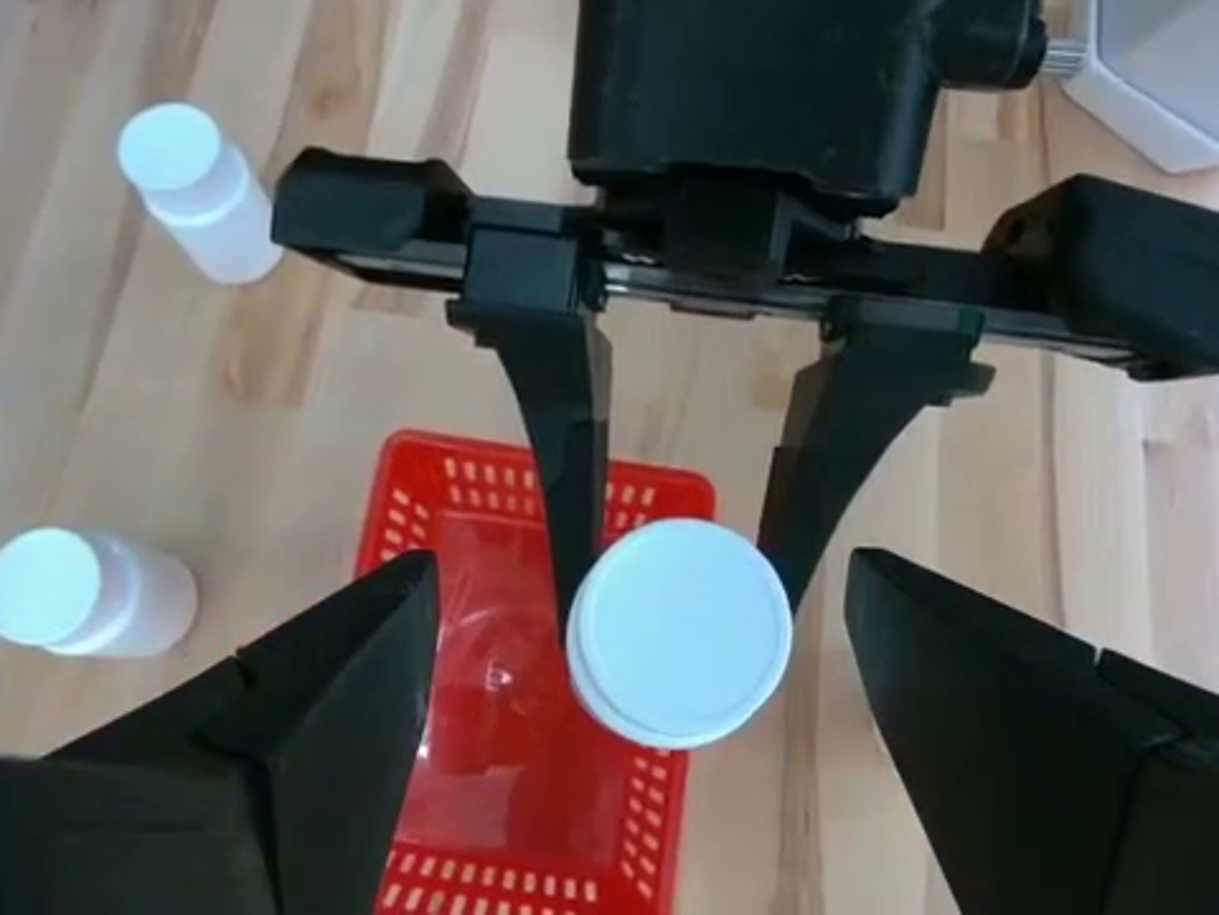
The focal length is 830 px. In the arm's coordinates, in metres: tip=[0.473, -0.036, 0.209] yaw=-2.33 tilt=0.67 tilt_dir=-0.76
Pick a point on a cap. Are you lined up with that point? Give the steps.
Cap: at (681, 611)
Spot straight below the gripper: (649, 620)
Offset right in the picture ≈ 0.005 m
Offset up in the picture ≈ 0.002 m
Picture right, in the arm's axes = (cos(yaw), sin(yaw)) = (cos(-2.33), sin(-2.33)) = (-0.688, -0.725)
Picture up, in the arm's axes = (-sin(yaw), cos(yaw)) = (0.725, -0.688)
Move = offset right × picture right + offset up × picture up = 0.005 × (-0.688, -0.725) + 0.002 × (0.725, -0.688) = (-0.002, -0.005) m
Goal = tip + move = (0.473, -0.036) + (-0.002, -0.005) = (0.471, -0.041) m
Distance to move = √((-0.002)² + (-0.005)²) = 0.005 m
Lined up (within 0.02 m)? 0.005 < 0.02, so yes
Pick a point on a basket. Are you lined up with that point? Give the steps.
Basket: at (542, 809)
Spot straight below the gripper: (649, 620)
Offset right in the picture ≈ -0.027 m
Offset up in the picture ≈ -0.046 m
Picture right, in the arm's axes = (cos(yaw), sin(yaw)) = (cos(-2.33), sin(-2.33)) = (-0.688, -0.725)
Picture up, in the arm's axes = (-sin(yaw), cos(yaw)) = (0.725, -0.688)
Move = offset right × picture right + offset up × picture up = -0.027 × (-0.688, -0.725) + (-0.046) × (0.725, -0.688) = (-0.015, 0.051) m
Goal = tip + move = (0.473, -0.036) + (-0.015, 0.051) = (0.458, 0.015) m
Distance to move = √((-0.015)² + 0.051²) = 0.053 m
Lined up (within 0.02 m)? 0.053 ≥ 0.02, so no
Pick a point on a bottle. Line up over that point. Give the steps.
Bottle: at (191, 176)
Spot straight below the gripper: (649, 620)
Offset right in the picture ≈ -0.149 m
Offset up in the picture ≈ 0.166 m
Picture right, in the arm's axes = (cos(yaw), sin(yaw)) = (cos(-2.33), sin(-2.33)) = (-0.688, -0.725)
Picture up, in the arm's axes = (-sin(yaw), cos(yaw)) = (0.725, -0.688)
Move = offset right × picture right + offset up × picture up = -0.149 × (-0.688, -0.725) + 0.166 × (0.725, -0.688) = (0.223, -0.006) m
Goal = tip + move = (0.473, -0.036) + (0.223, -0.006) = (0.696, -0.042) m
Distance to move = √(0.223² + (-0.006)²) = 0.223 m
Lined up to begin with (within 0.02 m)? 0.223 ≥ 0.02, so no
